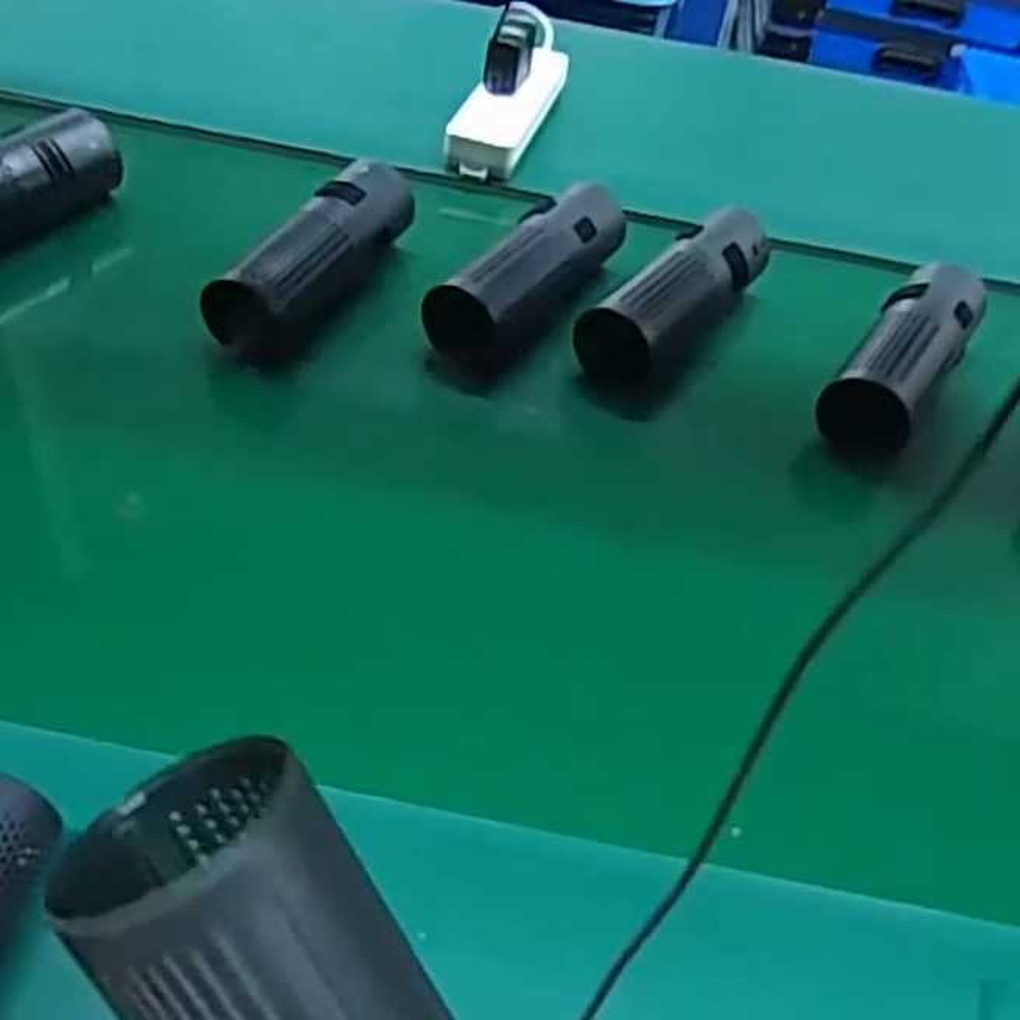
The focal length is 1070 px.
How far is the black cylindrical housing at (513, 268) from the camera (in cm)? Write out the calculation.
Edges: (434, 351), (621, 207)
Real span ≈ 15.1 cm
Span in the image = √((621 - 434)² + (351 - 207)²) = 236 px
Depth = focal length · real span / span in the image = 1070 · 15.1 / 236 = 68.5 cm
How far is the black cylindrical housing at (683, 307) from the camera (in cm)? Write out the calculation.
Edges: (584, 373), (764, 230)
Real span ≈ 14.9 cm
Span in the image = √((764 - 584)² + (373 - 230)²) = 230 px
Depth = focal length · real span / span in the image = 1070 · 14.9 / 230 = 69.3 cm
